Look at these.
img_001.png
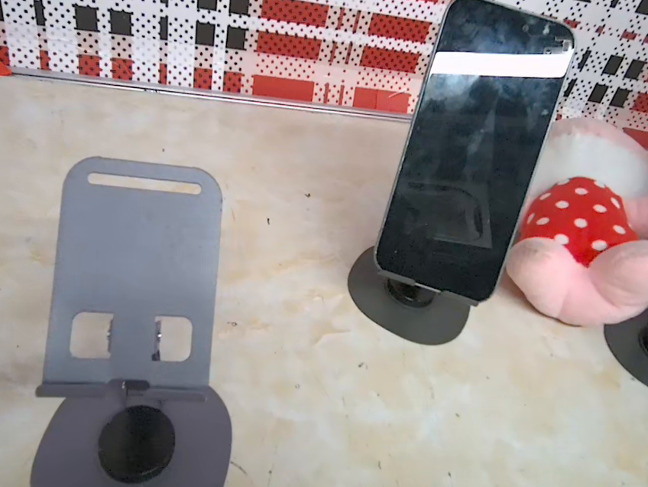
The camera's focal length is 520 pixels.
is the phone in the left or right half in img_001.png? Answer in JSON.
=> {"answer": "right"}
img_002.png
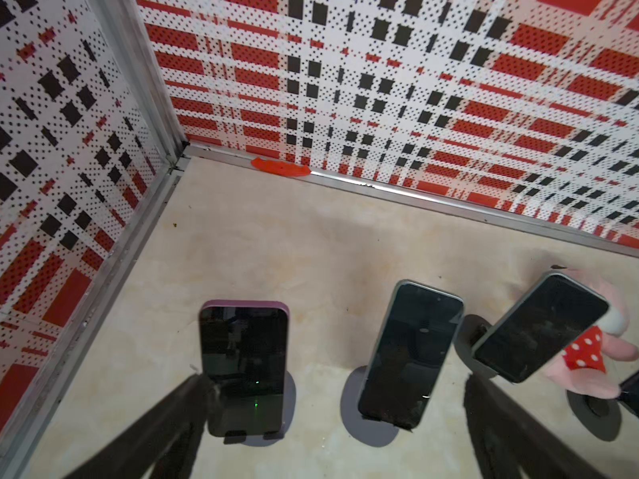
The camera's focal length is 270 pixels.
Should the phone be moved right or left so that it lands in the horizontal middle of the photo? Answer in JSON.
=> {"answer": "left"}
